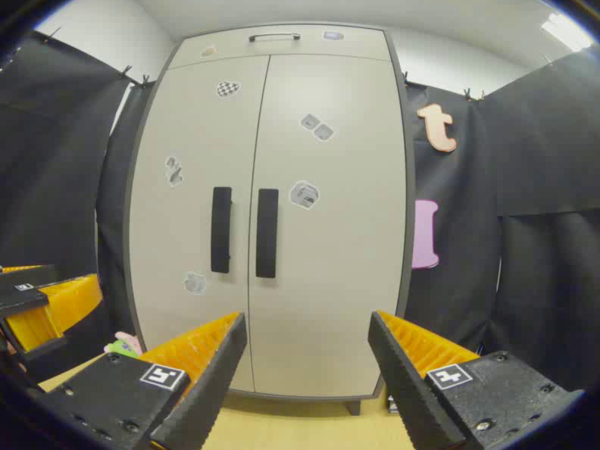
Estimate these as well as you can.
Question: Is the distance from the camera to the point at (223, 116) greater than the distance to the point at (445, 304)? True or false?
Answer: False.

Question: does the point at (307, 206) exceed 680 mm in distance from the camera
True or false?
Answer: False.

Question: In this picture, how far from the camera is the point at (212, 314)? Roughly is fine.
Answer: 395 mm.

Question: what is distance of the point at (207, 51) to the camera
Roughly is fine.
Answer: 389 mm.

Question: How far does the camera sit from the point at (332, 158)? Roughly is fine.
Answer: 380 mm.

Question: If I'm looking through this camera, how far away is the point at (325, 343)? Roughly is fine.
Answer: 391 mm.

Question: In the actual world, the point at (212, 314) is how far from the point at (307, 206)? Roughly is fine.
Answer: 277 mm.

